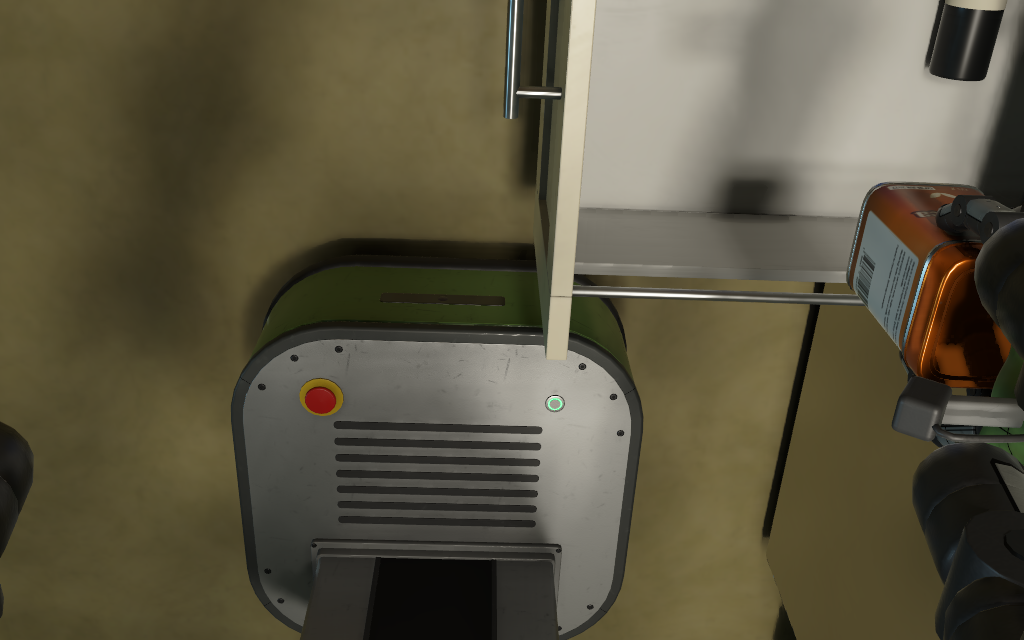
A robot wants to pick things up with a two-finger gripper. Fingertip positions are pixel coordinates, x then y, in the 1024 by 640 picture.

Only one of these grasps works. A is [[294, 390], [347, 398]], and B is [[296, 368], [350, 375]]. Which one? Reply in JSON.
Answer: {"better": "A", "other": "misses"}

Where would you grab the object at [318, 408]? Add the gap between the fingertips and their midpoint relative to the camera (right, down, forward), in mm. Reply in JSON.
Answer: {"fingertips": [[283, 396], [356, 399]], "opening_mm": 79, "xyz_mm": [-208, 85, 1029]}

